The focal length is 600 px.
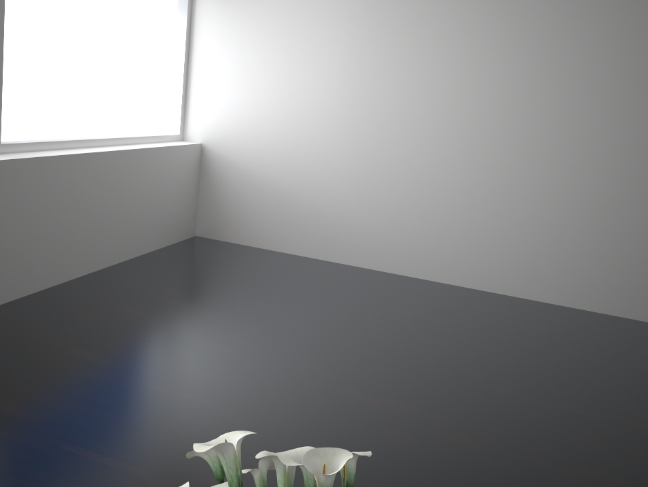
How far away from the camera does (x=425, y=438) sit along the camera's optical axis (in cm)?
268

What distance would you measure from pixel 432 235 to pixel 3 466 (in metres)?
3.43

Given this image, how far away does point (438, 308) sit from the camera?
4313 mm

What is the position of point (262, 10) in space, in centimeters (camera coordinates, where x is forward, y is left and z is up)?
(496, 53, 200)

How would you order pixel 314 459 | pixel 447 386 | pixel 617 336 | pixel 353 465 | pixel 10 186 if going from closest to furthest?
pixel 314 459
pixel 353 465
pixel 447 386
pixel 10 186
pixel 617 336

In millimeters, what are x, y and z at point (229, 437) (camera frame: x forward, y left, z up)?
(1165, 176, -356)

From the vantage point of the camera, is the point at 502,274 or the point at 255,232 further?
the point at 255,232

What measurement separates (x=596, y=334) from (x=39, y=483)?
134 inches

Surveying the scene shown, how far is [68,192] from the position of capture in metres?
3.94

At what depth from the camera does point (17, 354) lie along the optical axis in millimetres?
3032

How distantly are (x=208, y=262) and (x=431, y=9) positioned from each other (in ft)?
8.75

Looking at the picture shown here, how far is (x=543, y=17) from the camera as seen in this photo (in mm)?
4255

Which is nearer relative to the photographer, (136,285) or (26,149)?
(26,149)

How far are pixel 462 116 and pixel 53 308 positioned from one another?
3177 millimetres

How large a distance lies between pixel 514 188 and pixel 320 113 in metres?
1.68

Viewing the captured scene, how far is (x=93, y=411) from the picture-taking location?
2.62m

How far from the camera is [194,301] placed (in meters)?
3.97

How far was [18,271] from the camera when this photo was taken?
3.68 metres

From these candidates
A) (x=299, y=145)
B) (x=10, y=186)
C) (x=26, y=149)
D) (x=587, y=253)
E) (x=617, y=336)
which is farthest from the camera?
(x=299, y=145)

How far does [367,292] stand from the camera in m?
4.51

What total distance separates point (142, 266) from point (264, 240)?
3.89 feet

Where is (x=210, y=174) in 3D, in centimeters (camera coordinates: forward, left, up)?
(543, 104, 63)
